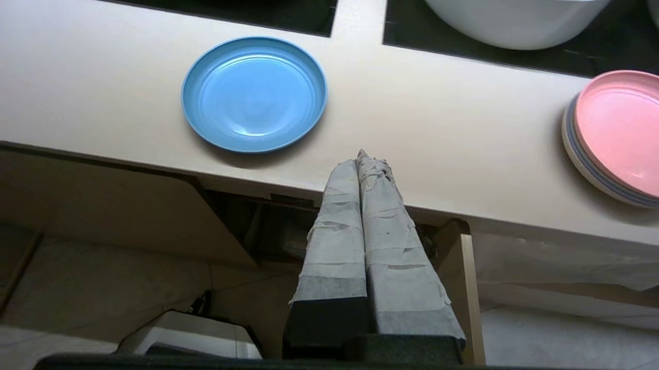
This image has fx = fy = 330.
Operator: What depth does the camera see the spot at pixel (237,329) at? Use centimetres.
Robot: About 101.4 centimetres.
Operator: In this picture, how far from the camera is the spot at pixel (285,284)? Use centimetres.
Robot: Roughly 129.5 centimetres from the viewpoint.
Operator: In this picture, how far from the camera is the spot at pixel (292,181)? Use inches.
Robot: Approximately 17.4 inches.
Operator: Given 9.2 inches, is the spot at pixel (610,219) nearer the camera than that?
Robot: No.
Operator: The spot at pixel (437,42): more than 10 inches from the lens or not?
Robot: Yes.
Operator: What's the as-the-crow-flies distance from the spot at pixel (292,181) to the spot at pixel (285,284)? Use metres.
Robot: About 0.946 metres, straight-line.
